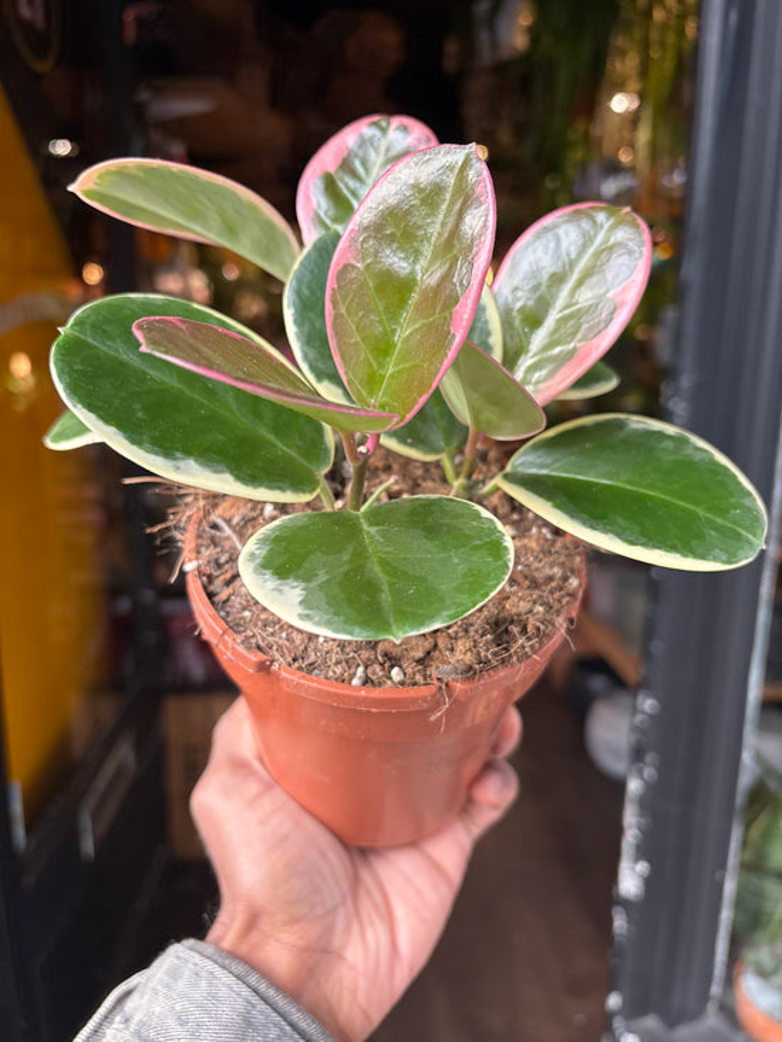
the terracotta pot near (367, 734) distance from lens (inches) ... 12
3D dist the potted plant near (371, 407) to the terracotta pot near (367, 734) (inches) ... 4
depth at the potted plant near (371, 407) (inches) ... 11
